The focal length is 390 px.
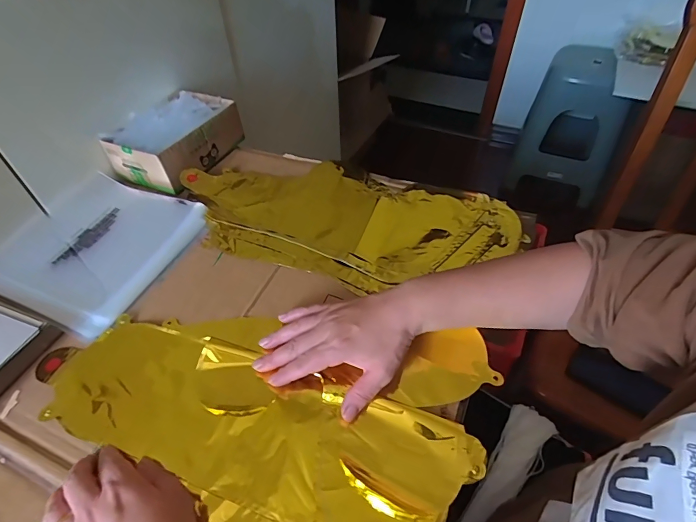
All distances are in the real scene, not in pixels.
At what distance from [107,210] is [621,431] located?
90.9 cm

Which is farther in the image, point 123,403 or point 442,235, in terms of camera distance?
point 442,235

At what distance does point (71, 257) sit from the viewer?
1.702 feet

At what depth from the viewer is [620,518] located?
230 mm

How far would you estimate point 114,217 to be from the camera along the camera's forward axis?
561 millimetres

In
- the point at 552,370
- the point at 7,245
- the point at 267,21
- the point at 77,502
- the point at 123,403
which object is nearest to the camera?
the point at 77,502

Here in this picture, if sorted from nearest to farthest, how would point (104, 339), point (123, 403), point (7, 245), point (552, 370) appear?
point (123, 403) → point (104, 339) → point (7, 245) → point (552, 370)

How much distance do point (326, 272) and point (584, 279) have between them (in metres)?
0.27

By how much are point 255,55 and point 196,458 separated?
3.663 ft

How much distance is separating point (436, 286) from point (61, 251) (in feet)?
1.60

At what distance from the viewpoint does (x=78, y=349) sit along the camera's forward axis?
42.9 centimetres

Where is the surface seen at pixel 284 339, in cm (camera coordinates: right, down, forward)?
(-6.6, 8.1, 40.7)

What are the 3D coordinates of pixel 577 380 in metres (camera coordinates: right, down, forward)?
(0.442, 0.230, 0.773)

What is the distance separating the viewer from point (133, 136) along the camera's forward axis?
592 mm

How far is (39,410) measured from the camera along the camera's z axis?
0.38 m

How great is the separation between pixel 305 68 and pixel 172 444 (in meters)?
1.14

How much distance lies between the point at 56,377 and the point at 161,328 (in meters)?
0.11

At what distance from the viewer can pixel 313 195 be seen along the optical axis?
1.972 feet

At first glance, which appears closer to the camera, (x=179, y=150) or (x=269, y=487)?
(x=269, y=487)

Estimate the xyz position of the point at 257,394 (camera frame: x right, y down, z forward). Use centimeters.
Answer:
(-9.0, 13.2, 38.9)

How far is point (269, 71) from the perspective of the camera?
117.6cm

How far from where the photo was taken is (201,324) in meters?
0.44

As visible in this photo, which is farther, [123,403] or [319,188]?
[319,188]
